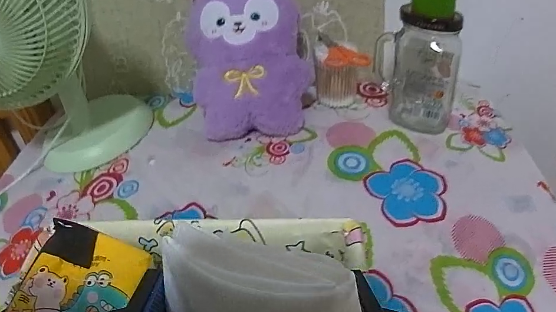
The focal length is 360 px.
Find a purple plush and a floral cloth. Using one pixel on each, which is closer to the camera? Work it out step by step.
Purple plush: pixel (250, 80), depth: about 38.4 cm
Floral cloth: pixel (470, 245), depth: about 26.8 cm
Comparison: 26.8 < 38.4
Closer: floral cloth
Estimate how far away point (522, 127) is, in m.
0.509
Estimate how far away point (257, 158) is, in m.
0.394
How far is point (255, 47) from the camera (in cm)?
37.6
